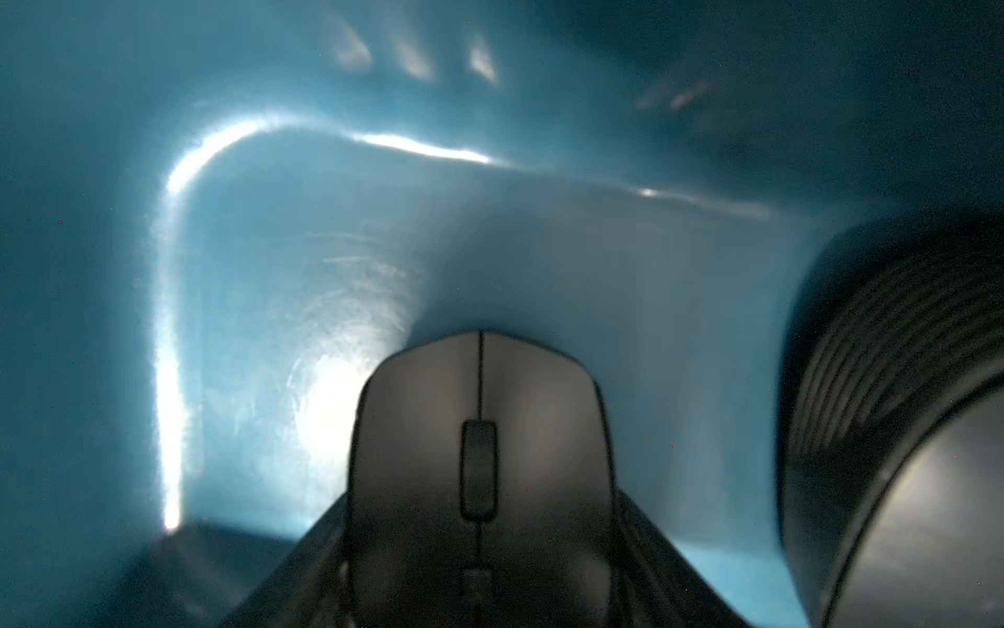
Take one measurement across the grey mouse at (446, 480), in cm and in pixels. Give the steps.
Actual size ≈ 5.6 cm
Endpoints: (349, 480), (614, 480)
Size in the image = 614 − 349 = 265 px
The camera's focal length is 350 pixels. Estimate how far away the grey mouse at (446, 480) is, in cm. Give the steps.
Distance from the camera = focal length × actual size ÷ size in the image = 350 × 5.6 ÷ 265 = 7.4 cm
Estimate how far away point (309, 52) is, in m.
0.068
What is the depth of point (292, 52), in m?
0.068
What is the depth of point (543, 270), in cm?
7.9
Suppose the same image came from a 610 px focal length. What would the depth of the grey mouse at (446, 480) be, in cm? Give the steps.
Distance from the camera = focal length × actual size ÷ size in the image = 610 × 5.6 ÷ 265 = 12.9 cm
